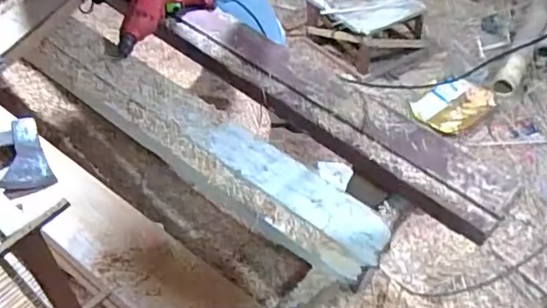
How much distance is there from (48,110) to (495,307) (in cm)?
130.3

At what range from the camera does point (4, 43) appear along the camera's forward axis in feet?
3.552

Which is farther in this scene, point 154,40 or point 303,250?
point 154,40

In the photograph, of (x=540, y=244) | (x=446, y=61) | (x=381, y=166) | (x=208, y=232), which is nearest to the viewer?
(x=381, y=166)

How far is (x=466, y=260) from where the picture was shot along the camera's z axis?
5.006ft

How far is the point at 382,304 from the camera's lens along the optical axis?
135.8 centimetres

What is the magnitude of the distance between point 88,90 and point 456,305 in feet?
3.352

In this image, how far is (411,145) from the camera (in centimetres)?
96.7

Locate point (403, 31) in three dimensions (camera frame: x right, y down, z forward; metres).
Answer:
(0.500, -0.472, 2.135)

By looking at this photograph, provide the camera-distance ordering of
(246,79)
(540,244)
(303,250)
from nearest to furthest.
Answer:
(303,250) < (246,79) < (540,244)

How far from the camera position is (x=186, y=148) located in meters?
0.949

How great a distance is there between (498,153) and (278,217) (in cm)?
123.7

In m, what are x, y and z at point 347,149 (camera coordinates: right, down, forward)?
(0.132, -0.009, 0.988)

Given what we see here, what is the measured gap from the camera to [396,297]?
4.543 feet

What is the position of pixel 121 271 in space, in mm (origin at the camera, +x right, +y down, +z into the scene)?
(-208, 161, 732)

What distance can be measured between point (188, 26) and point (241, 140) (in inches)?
13.19

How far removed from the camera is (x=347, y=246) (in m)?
0.838

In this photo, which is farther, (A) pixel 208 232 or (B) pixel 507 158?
(B) pixel 507 158

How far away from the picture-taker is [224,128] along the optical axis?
38.43 inches

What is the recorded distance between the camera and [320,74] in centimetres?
107.4

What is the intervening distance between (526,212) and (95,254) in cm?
136.9

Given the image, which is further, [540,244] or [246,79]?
[540,244]

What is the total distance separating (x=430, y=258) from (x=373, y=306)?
0.894ft
